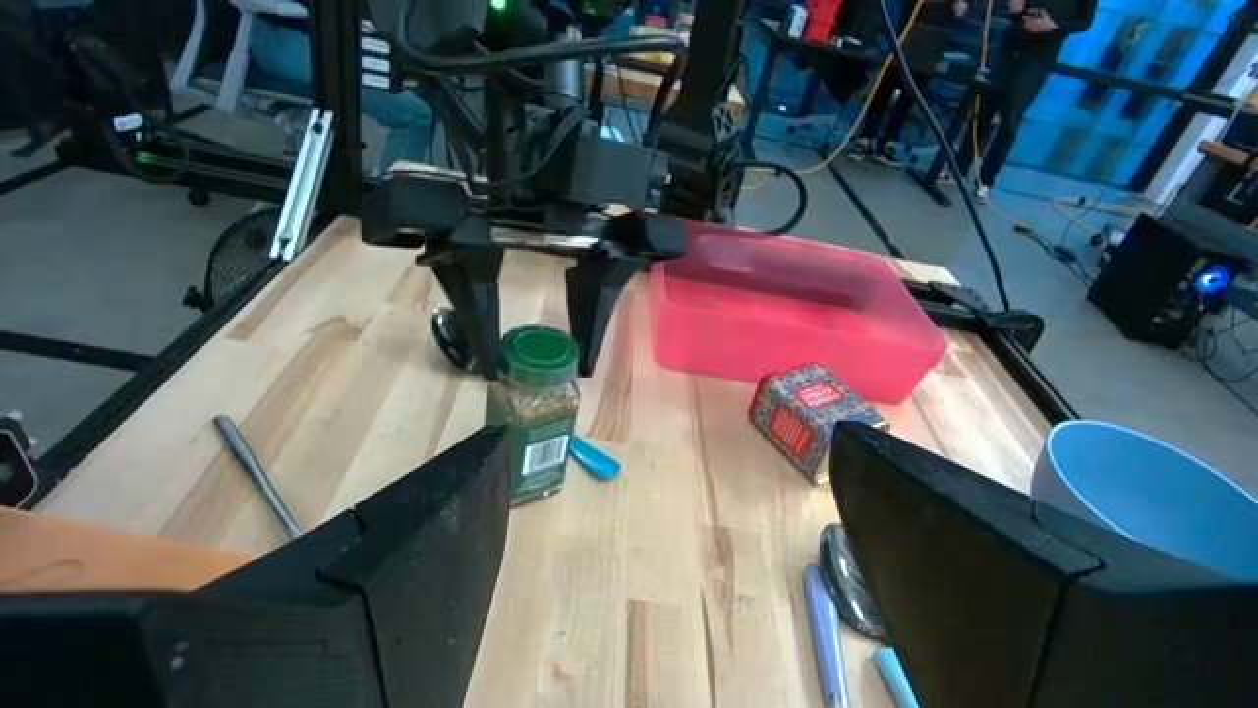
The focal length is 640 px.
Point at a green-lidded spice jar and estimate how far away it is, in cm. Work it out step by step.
Pixel: (535, 400)
Edge pixels: (488, 407), (575, 424)
Apparent span = √((575 − 488)² + (424 − 407)²) = 89 px
Real span ≈ 4.9 cm
Depth = focal length × real span / apparent span = 640 × 4.9 / 89 = 35.2 cm
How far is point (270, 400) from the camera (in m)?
0.426
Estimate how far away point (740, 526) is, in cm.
42.0
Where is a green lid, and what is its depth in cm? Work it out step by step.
Pixel: (539, 347)
Edge pixels: (502, 356), (576, 356)
Apparent span = 576 − 502 = 74 px
Real span ≈ 4.0 cm
Depth = focal length × real span / apparent span = 640 × 4.0 / 74 = 34.6 cm
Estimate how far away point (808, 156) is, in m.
4.291
